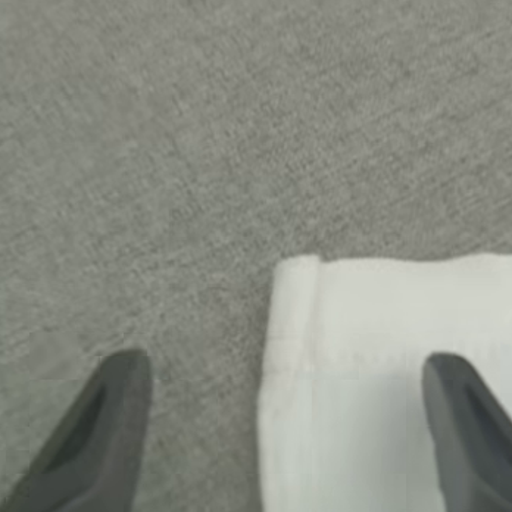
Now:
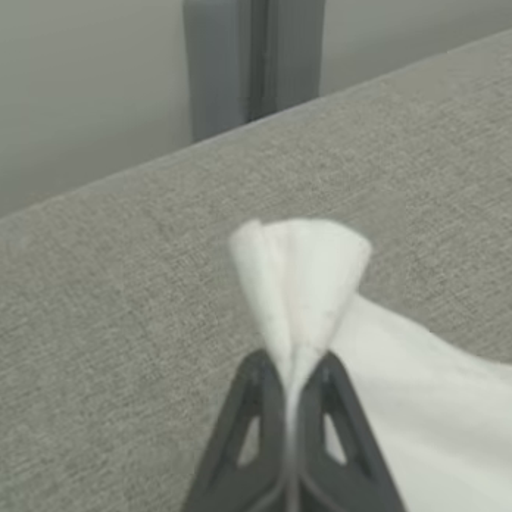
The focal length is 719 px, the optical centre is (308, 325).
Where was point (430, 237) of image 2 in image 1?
out of view
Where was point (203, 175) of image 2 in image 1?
out of view
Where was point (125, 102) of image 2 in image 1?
out of view
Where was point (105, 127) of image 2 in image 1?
out of view
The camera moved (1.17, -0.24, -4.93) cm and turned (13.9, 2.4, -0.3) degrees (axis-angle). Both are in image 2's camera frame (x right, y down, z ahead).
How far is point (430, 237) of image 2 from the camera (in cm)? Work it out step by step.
Match in image 1: out of view, so can't triangulate
Depth by eye ≈ 20.2 cm
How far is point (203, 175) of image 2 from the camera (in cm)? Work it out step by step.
Match in image 1: out of view, so can't triangulate
Depth by eye ≈ 22.0 cm
